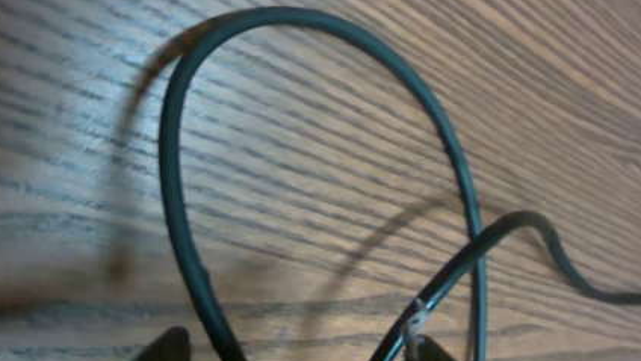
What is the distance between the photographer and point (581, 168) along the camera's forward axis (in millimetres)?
207

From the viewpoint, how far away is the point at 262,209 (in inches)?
5.08

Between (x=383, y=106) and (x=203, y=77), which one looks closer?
(x=203, y=77)

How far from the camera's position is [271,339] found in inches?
5.33

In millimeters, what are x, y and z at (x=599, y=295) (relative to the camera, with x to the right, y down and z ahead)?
(128, 53, 227)

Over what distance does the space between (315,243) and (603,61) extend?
15.2 cm

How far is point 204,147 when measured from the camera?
0.389 ft

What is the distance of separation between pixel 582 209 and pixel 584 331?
58 millimetres

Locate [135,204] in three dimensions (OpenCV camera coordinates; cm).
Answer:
(-4.3, 0.6, 11.2)

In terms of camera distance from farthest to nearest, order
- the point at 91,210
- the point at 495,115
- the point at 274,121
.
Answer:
the point at 495,115 > the point at 274,121 > the point at 91,210

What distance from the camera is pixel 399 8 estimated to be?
0.478 feet

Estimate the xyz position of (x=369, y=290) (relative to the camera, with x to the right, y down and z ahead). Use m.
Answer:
(0.015, 0.034, 0.152)

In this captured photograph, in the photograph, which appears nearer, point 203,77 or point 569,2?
point 203,77

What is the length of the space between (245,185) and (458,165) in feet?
0.249

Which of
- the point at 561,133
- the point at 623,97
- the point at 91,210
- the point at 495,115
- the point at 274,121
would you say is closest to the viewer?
the point at 91,210

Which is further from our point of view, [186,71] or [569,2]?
[569,2]

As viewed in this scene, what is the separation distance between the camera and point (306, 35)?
0.130 meters

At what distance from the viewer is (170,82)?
0.363 feet

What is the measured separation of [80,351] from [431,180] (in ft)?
0.365

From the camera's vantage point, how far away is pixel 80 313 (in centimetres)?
10.8

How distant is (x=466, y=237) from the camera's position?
173mm

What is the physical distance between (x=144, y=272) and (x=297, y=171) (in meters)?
0.047

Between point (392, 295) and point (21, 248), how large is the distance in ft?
0.346
